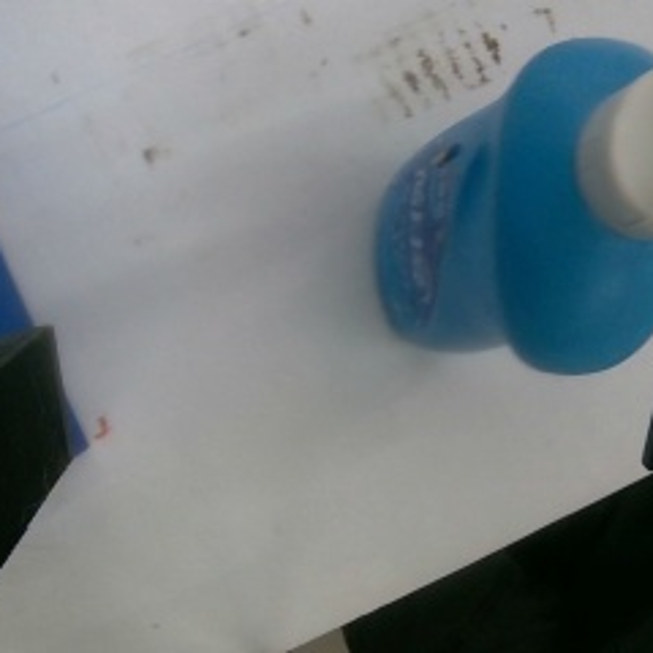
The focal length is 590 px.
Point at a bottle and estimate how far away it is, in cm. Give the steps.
Location: (550, 210)
Endpoints: (571, 371), (578, 42)
Size in the image = sqrt((578 - 571)**2 + (371 - 42)**2) = 329 px
True size ~ 8.1 cm
Depth = focal length * true size / size in the image = 590 * 8.1 / 329 = 14.5 cm
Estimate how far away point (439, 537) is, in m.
0.305
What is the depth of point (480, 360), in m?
0.303
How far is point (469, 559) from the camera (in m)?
0.307
